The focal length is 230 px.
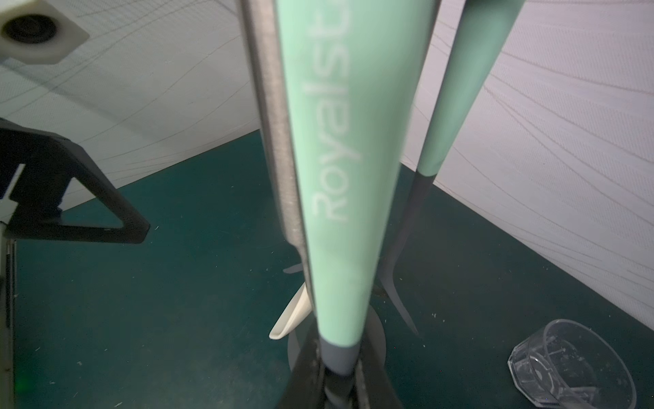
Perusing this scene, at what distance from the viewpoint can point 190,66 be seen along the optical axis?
1.659 feet

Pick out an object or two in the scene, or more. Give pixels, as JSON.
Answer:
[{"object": "mint handle", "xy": [340, 176]}, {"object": "clear glass cup", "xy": [569, 361]}]

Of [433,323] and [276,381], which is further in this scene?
[433,323]

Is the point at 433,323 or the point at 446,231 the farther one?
the point at 446,231

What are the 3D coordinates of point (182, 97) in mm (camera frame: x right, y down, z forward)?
(-350, -217, 526)

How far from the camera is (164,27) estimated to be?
444mm

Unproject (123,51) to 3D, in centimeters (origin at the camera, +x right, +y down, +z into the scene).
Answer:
(-39.0, -25.3, 42.1)

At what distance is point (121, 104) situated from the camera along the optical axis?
45.8 cm

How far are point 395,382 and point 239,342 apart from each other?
8.80 inches

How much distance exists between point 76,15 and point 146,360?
0.505 metres

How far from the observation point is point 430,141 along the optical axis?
10.1cm

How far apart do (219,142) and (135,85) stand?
0.209 metres

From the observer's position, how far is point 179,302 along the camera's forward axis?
0.364 m

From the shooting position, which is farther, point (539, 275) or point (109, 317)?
point (539, 275)

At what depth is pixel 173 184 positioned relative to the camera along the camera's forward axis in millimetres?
529

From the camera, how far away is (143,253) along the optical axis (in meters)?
0.417

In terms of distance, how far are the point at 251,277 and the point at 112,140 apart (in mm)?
409

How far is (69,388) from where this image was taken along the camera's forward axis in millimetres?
294
